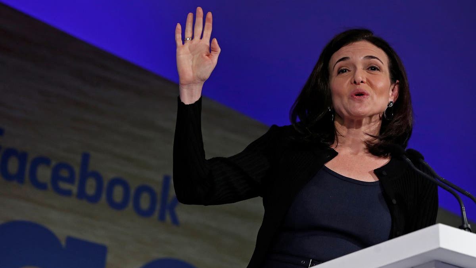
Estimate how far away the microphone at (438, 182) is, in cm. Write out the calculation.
Edge pixels: (395, 145), (471, 232)
Physical span across the line of sight ≈ 24.4 cm
Span in pixels = √((471 - 395)² + (232 - 145)²) = 116 px
Focal length ≈ 2670 px
Depth = focal length · physical span / span in pixels = 2670 · 24.4 / 116 = 561.6 cm
